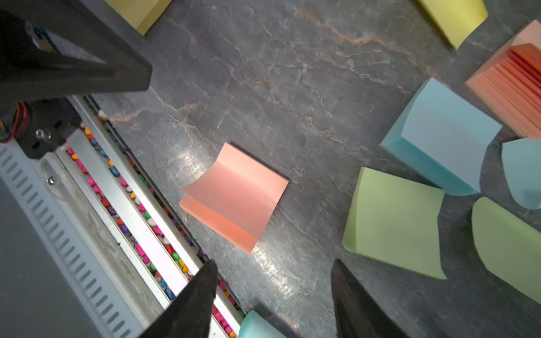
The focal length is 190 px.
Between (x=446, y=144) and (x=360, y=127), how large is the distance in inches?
2.98

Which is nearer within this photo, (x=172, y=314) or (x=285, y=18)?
(x=172, y=314)

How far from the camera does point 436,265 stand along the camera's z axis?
17.0 cm

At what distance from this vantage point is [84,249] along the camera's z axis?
8.57 inches

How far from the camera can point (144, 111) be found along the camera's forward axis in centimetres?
21.6

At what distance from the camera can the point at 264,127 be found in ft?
0.675

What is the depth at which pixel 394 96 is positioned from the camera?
197mm

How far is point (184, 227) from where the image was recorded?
21.3 cm

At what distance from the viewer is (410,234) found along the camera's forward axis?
0.180m

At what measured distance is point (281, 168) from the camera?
0.666ft

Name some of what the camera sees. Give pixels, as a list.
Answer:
- curled top page [204,187]

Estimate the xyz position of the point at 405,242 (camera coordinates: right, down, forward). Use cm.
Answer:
(12.5, 6.9, 17.9)

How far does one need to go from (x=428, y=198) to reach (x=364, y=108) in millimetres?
103

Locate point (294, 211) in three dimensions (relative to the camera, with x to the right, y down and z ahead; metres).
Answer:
(0.024, 0.046, 0.201)

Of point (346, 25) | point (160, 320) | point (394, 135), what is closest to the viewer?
point (160, 320)

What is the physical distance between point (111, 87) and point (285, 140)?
14.4 centimetres

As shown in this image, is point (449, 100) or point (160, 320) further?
point (449, 100)

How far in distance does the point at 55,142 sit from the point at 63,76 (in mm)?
204
